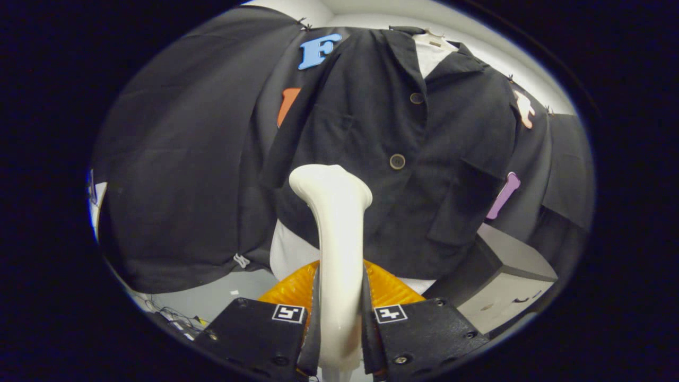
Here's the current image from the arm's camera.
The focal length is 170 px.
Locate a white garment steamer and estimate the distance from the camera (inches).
[337, 227], 4.9 in
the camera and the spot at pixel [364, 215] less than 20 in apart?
Yes
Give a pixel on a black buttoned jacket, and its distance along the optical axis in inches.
[402, 159], 8.9 in
